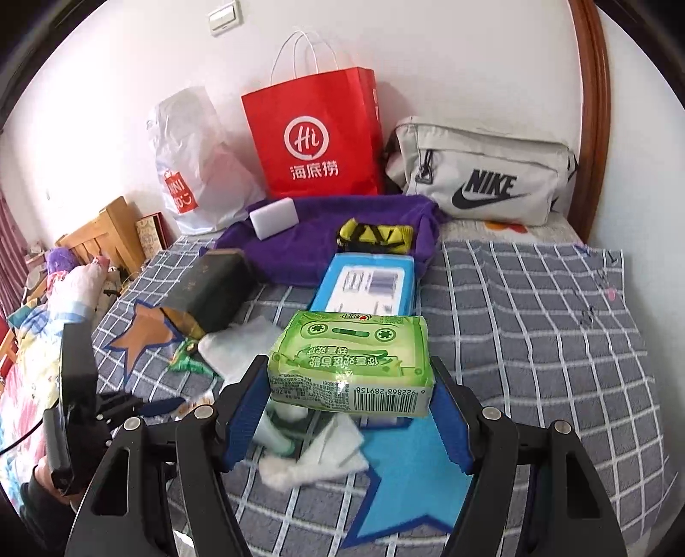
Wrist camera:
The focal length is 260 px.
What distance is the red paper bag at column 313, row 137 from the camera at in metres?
0.406 metres

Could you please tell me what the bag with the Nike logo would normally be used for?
Carrying personal belongings

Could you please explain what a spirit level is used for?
It is used to check whether a surface is perfectly horizontal or vertical.

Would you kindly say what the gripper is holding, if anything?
It is holding a green plastic-wrapped packet between its two jaws.

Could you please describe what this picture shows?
A black gripper reaches over a grey checked bedspread with star shapes, where bags, a purple cloth and assorted small items are laid out against a white wall.

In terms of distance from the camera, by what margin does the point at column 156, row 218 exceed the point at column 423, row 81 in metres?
0.353 metres

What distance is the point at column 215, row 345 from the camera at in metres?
0.264 metres

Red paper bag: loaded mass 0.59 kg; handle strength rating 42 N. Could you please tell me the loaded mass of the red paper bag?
0.59 kg

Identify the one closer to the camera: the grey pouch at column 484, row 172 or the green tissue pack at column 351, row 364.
the green tissue pack

